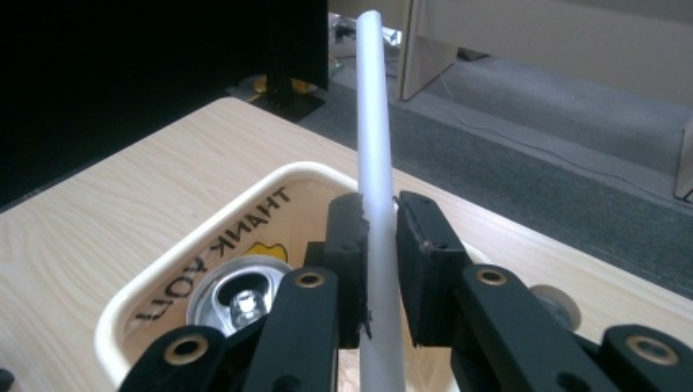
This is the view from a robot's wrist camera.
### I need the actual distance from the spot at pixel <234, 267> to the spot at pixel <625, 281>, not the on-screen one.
~14.7 inches.

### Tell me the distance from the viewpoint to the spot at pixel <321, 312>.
~2.4 inches.

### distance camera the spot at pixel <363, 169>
~4.8 inches.

